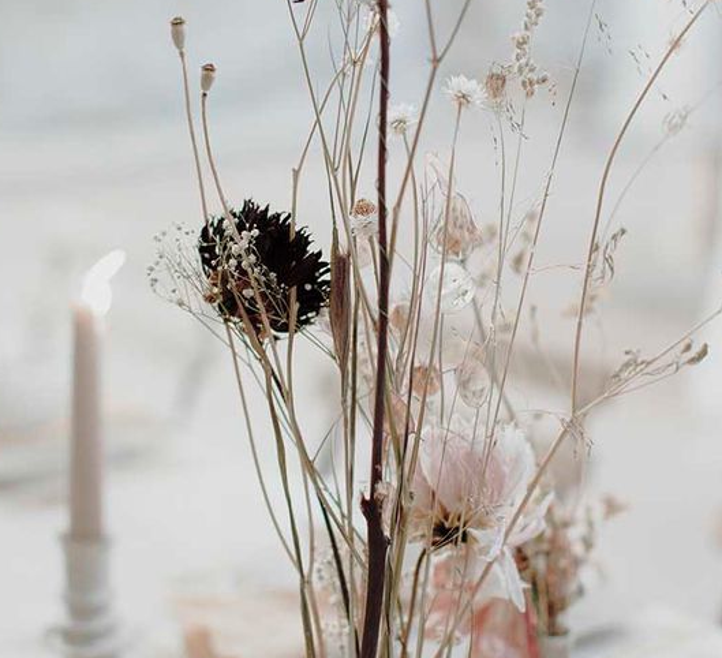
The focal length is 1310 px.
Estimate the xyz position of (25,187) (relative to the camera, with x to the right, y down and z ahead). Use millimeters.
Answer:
(-919, -386, 3598)

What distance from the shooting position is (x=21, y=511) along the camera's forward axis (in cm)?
133

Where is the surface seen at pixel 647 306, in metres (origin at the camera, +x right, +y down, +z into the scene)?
(1.01, -0.08, 4.60)

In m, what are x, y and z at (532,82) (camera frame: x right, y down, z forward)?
(0.07, -0.10, 0.53)

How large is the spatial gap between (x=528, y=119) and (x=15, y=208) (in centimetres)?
172

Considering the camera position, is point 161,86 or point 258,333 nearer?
point 258,333

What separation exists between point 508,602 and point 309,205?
12.1 ft

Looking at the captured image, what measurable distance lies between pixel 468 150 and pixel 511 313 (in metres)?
3.97

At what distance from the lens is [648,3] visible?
3.98 meters

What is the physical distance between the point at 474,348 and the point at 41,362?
1076mm

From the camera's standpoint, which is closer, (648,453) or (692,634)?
(692,634)

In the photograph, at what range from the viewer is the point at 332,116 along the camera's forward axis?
8.67 ft

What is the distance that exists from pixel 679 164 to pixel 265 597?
3.62 meters

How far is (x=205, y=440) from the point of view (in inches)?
62.5

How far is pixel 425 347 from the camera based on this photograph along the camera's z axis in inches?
21.7

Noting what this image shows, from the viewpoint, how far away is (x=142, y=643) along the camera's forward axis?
1.04m

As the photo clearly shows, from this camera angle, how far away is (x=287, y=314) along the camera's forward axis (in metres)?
0.55

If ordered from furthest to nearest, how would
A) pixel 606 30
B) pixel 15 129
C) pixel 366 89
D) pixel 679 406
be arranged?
1. pixel 679 406
2. pixel 15 129
3. pixel 366 89
4. pixel 606 30

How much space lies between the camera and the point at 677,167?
444 cm

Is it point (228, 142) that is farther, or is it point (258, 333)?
point (228, 142)

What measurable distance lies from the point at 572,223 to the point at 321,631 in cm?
411

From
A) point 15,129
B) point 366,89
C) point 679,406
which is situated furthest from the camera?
point 679,406

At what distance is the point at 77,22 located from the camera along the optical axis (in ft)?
10.4
